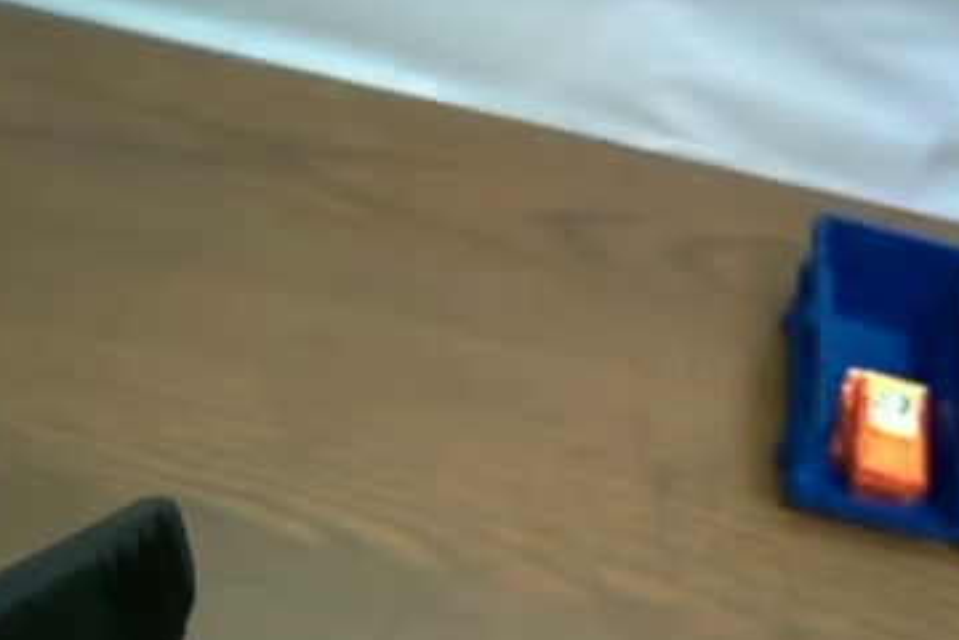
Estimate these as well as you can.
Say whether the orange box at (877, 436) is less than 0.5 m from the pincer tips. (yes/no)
yes
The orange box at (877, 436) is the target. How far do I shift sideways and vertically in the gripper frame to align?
right by 0.133 m and down by 0.221 m
